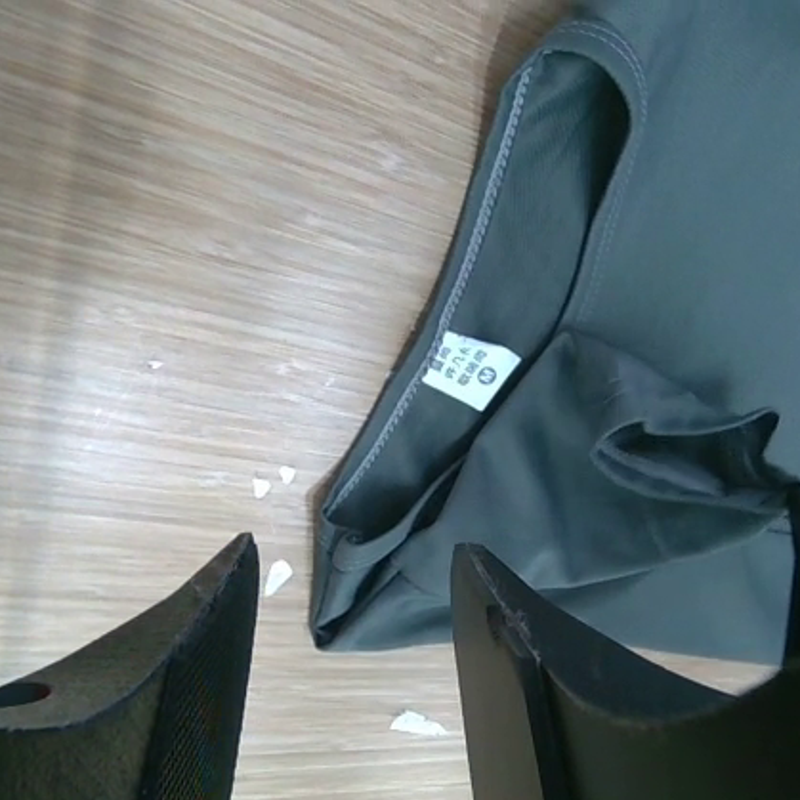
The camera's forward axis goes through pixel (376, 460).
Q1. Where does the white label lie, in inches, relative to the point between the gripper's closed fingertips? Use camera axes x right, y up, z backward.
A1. 1.5, 2.0, -4.9

